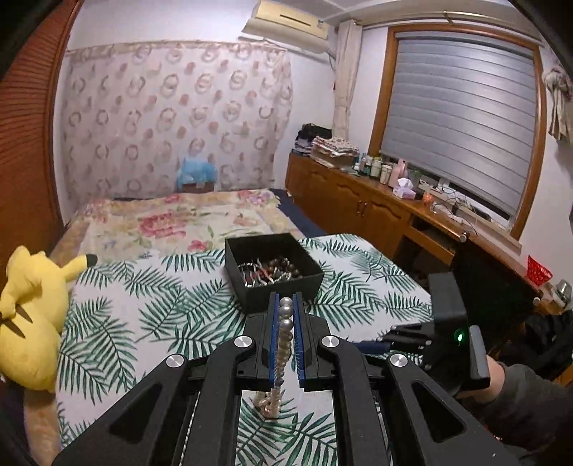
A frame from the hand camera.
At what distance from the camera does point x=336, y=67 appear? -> About 174 centimeters
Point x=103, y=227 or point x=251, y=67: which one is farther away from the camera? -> Point x=251, y=67
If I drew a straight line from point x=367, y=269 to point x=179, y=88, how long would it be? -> About 205 centimeters
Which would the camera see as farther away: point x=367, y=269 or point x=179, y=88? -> Point x=179, y=88
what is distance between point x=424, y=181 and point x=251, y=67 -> About 188 centimeters
